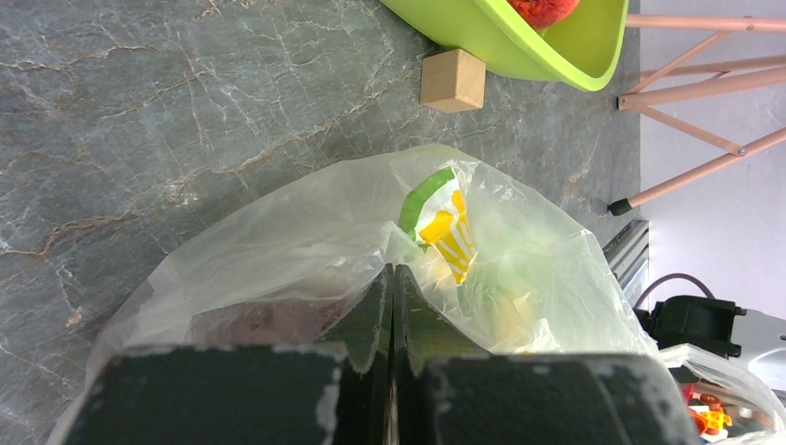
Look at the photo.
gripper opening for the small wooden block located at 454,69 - 40 millimetres
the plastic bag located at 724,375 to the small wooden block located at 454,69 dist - 391 millimetres
